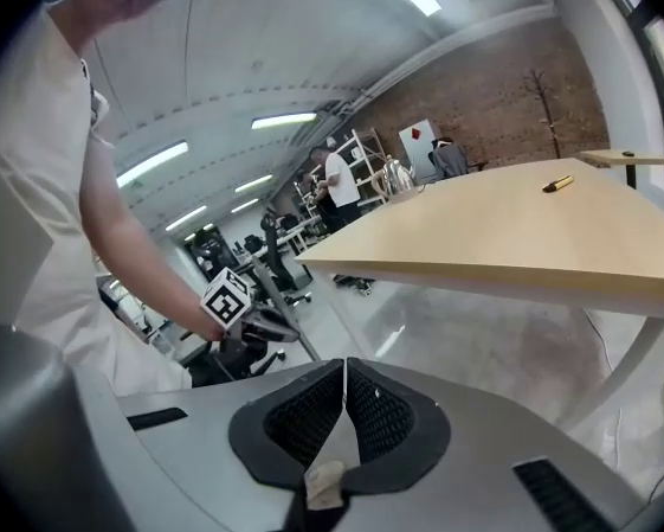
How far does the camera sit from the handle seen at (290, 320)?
35 centimetres.
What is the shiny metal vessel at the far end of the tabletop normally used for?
Holding or pouring liquid
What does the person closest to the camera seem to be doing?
Holding a device with a marker cube
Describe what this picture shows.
A wide-angle, tilted view from a gripper shows a light wooden table, a person in a light top holding a device with a black-and-white marker cube, and other people in a workshop-like office behind.
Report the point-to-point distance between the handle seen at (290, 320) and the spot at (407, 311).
94 centimetres.
